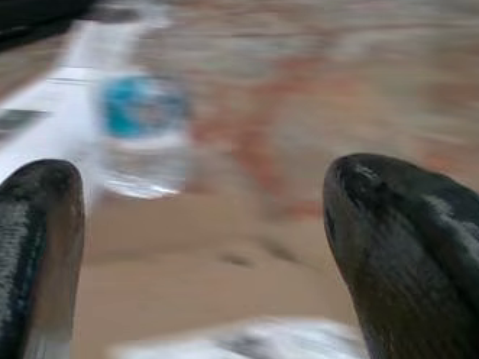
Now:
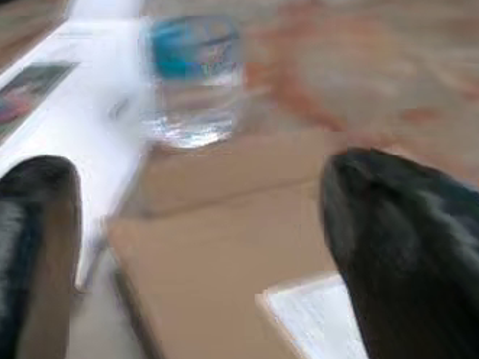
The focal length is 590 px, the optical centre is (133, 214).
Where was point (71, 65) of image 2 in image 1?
[44, 113]
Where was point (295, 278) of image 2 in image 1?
[163, 336]
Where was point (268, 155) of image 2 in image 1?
[193, 213]
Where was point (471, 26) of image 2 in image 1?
[455, 93]
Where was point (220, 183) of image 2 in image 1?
[141, 236]
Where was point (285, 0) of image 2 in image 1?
[288, 55]
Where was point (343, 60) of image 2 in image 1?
[316, 120]
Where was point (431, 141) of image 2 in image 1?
hidden
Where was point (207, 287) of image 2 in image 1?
[80, 336]
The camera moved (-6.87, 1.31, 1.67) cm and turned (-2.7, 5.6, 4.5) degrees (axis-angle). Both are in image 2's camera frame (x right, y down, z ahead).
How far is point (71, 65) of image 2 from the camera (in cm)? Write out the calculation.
Same point in image 1: (44, 113)
Lens distortion: small
Corrected for the turn = (44, 113) rotated by (2.7, -5.6, -4.5) degrees = (-26, 92)
Disparity in x = -26 - 71 = -97 px
Pixels from centre = -26 - 133 = -159 px
Depth = (focal length · move right - pixels from centre · move ahead) / disparity = (590 · (-6.87) - (-159) · 1.67) / (-97) = (-4053.3 - (-265.53)) / (-97) = -3787.77 / (-97) = 39.0 cm
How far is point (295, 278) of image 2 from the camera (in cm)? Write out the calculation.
Same point in image 1: (163, 336)
Lens distortion: small
Corrected for the turn = (163, 336) rotated by (2.7, -5.6, -4.5) degrees = (114, 307)
Disparity in x = 114 - 295 = -181 px
Pixels from centre = 114 - 133 = -19 px
Depth = (focal length · move right - pixels from centre · move ahead) / disparity = (590 · (-6.87) - (-19) · 1.67) / (-181) = (-4053.3 - (-31.73)) / (-181) = -4021.57 / (-181) = 22.2 cm
